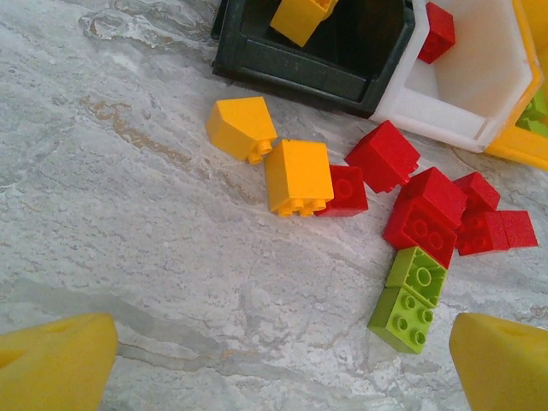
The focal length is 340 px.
### Move the end effector until it points at the red brick at x=438, y=32 — how far in each direction, sideways and vertical?
Right 0.147m, then up 0.085m

### Would you say the orange-yellow bin at x=523, y=145 is left or right of the gripper?
Right

